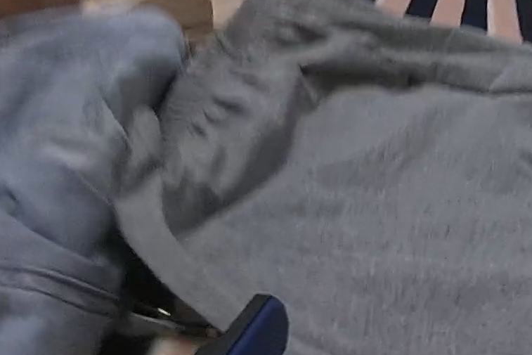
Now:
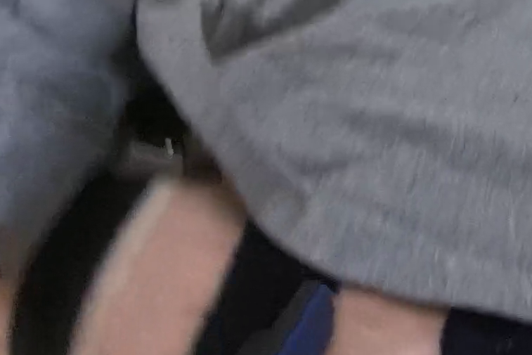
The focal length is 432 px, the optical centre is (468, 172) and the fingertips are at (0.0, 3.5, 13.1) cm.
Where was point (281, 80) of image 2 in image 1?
[243, 246]
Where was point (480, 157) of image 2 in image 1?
[419, 293]
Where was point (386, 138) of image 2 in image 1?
[339, 288]
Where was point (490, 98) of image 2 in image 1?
[425, 234]
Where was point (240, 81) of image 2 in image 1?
[209, 252]
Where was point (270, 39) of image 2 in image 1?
[229, 208]
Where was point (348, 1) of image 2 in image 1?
[293, 156]
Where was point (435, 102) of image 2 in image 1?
[377, 247]
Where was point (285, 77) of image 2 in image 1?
[246, 242]
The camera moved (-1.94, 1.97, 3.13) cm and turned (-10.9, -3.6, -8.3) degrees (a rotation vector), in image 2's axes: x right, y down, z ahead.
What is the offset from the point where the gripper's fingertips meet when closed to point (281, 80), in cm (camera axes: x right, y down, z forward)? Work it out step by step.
In image 1: (243, 246)
Lens distortion: too large to triangulate
Depth ≈ 14.6 cm
Right of the camera ≈ -6.9 cm
Down from the camera ≈ -3.4 cm
From the fingertips = (right, down, depth) - fingertips = (-6.9, -3.4, 14.6) - (0.0, 3.5, 13.1) = (-6.9, -6.9, 1.5) cm
Between the fingers? no
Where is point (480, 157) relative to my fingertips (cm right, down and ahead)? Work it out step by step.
In image 1: (419, 293)
Lens distortion: small
Without the rotation = (419, 293) rotated by (10.9, 3.6, 8.3) degrees = (437, 202)
Disparity in y = 202 - 157 = 45 px
Pixels from centre = 202 - 172 = 30 px
Depth = (focal length × move down - pixels from centre × move ahead) / disparity = (432 × 1.97 - 30 × 3.13) / 45 = (851.04 - 93.9) / 45 = 757.14 / 45 = 16.8 cm
Right of the camera = (x - centre x) × depth / focal length = (480 - 468) × 16.8 / 432 = 0.5 cm
Down from the camera = (y - centre y) × depth / focal length = (157 - 172) × 16.8 / 432 = -0.6 cm
From the fingertips = (right, down, depth) - fingertips = (0.5, -0.6, 16.8) - (0.0, 3.5, 13.1) = (0.5, -4.1, 3.7) cm
Between the fingers? no
